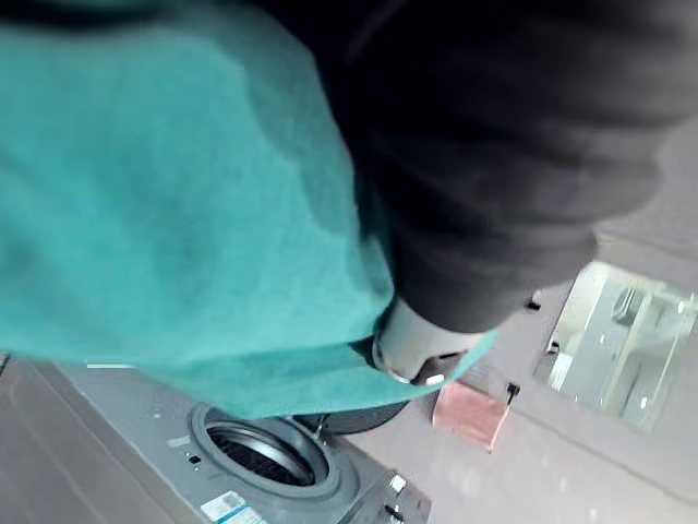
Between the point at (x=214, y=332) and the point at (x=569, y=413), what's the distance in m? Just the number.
1.480
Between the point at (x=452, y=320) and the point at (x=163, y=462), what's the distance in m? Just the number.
0.506
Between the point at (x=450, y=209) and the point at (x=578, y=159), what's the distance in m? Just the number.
0.021
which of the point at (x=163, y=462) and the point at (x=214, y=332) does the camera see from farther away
point at (x=163, y=462)
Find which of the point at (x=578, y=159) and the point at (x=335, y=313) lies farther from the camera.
point at (x=335, y=313)
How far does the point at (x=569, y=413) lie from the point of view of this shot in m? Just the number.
1.201
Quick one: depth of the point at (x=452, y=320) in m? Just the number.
0.075
